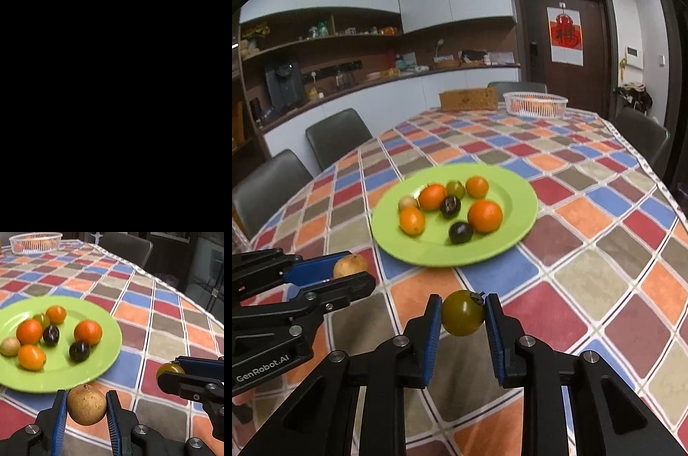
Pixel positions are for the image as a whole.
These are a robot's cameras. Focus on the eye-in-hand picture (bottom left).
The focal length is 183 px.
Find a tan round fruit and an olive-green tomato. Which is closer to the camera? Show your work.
Tan round fruit: pixel (87, 405), depth ≈ 10.6 cm
Olive-green tomato: pixel (167, 369), depth ≈ 14.6 cm
Depths: 10.6 < 14.6
Closer to the camera: tan round fruit
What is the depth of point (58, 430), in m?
0.09
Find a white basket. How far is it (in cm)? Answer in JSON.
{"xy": [35, 242], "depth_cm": 68.7}
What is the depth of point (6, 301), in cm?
36.6
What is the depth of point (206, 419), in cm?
18.6
